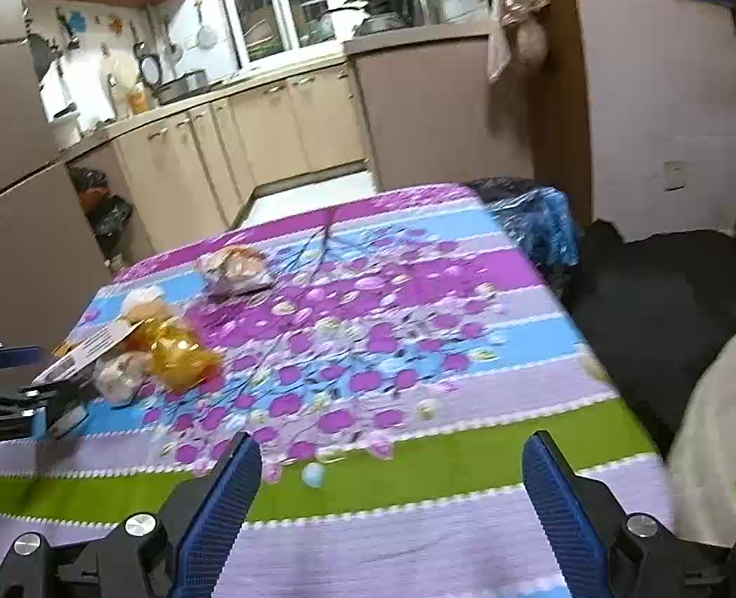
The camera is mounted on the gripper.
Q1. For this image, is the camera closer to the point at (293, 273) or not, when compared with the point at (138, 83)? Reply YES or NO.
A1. YES

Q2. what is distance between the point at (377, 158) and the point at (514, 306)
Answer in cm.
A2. 105 cm

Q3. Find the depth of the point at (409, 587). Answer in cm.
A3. 17 cm

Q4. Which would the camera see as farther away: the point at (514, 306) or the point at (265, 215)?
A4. the point at (265, 215)

